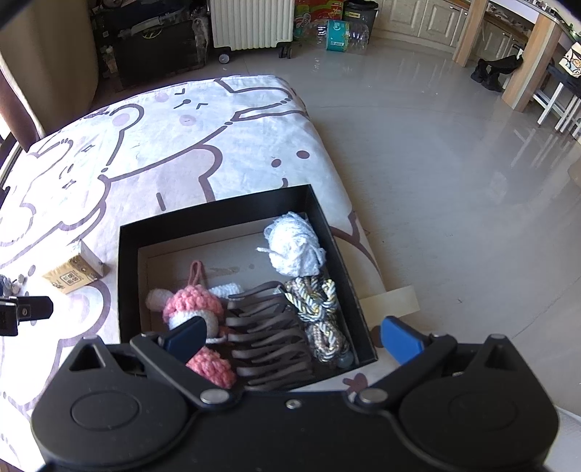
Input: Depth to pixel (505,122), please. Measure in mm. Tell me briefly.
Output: In camera coordinates, pixel (505,122) has a depth of 933 mm.
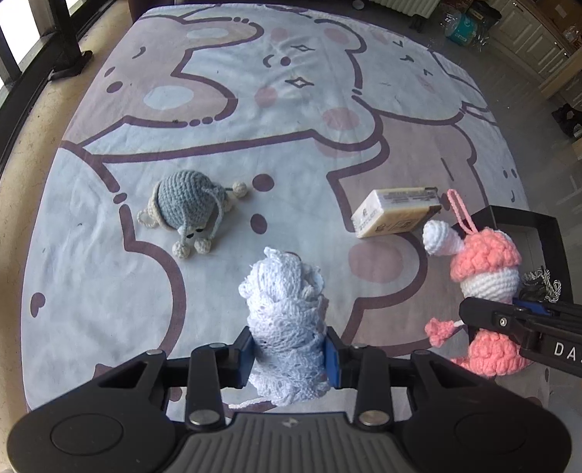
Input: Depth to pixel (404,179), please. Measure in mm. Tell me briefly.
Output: In camera coordinates, pixel (404,179) has a depth of 320 mm.
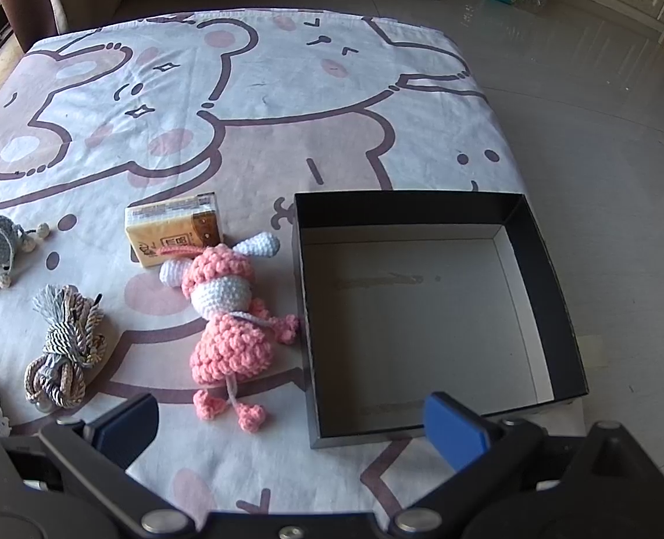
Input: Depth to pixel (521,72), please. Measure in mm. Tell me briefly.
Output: In camera coordinates, pixel (521,72) has a depth of 922 mm.
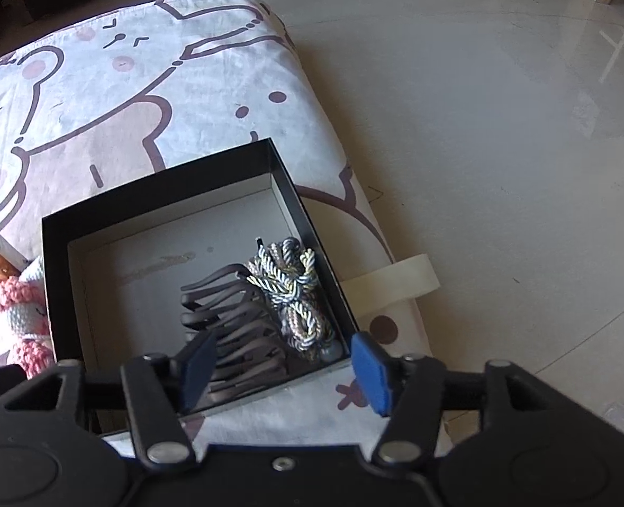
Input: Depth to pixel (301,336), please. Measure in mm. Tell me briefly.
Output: In camera coordinates, pixel (301,336) has a depth of 260 mm.
